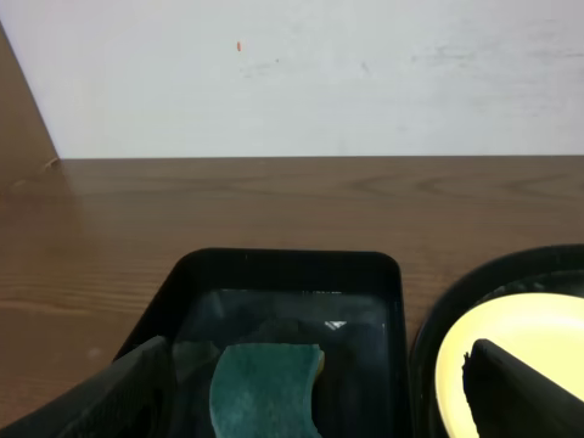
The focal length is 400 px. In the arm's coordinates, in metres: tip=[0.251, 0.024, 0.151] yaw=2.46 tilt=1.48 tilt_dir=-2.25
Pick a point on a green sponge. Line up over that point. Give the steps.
Green sponge: pixel (265, 388)
Where the gripper would land: below the image
Offset right in the image ≈ -0.039 m
Offset up in the image ≈ 0.089 m
Image right, in the arm's axes = (cos(yaw), sin(yaw)) = (cos(2.46), sin(2.46)) = (-0.777, 0.630)
Image up, in the arm's axes = (-sin(yaw), cos(yaw)) = (-0.630, -0.777)
Move = offset right × image right + offset up × image up = -0.039 × (-0.777, 0.630) + 0.089 × (-0.630, -0.777) = (-0.026, -0.094) m
Goal = tip + move = (0.251, 0.024) + (-0.026, -0.094) = (0.225, -0.070) m
Distance to move = √((-0.026)² + (-0.094)²) = 0.098 m
Already lined up (within 0.02 m)? 0.098 ≥ 0.02, so no
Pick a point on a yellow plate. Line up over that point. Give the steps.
Yellow plate: pixel (561, 353)
Where the gripper would land: below the image
Offset right in the image ≈ 0.167 m
Offset up in the image ≈ 0.126 m
Image right, in the arm's axes = (cos(yaw), sin(yaw)) = (cos(2.46), sin(2.46)) = (-0.777, 0.630)
Image up, in the arm's axes = (-sin(yaw), cos(yaw)) = (-0.630, -0.777)
Move = offset right × image right + offset up × image up = 0.167 × (-0.777, 0.630) + 0.126 × (-0.630, -0.777) = (-0.209, 0.007) m
Goal = tip + move = (0.251, 0.024) + (-0.209, 0.007) = (0.042, 0.031) m
Distance to move = √((-0.209)² + 0.007²) = 0.209 m
Already lined up (within 0.02 m)? 0.209 ≥ 0.02, so no
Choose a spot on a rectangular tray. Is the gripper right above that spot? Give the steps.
Rectangular tray: pixel (281, 270)
Where the gripper would land: below the image
Offset right in the image ≈ -0.040 m
Offset up in the image ≈ 0.212 m
Image right, in the arm's axes = (cos(yaw), sin(yaw)) = (cos(2.46), sin(2.46)) = (-0.777, 0.630)
Image up, in the arm's axes = (-sin(yaw), cos(yaw)) = (-0.630, -0.777)
Move = offset right × image right + offset up × image up = -0.040 × (-0.777, 0.630) + 0.212 × (-0.630, -0.777) = (-0.102, -0.190) m
Goal = tip + move = (0.251, 0.024) + (-0.102, -0.190) = (0.149, -0.166) m
Distance to move = √((-0.102)² + (-0.190)²) = 0.216 m
Lined up (within 0.02 m)? 0.216 ≥ 0.02, so no
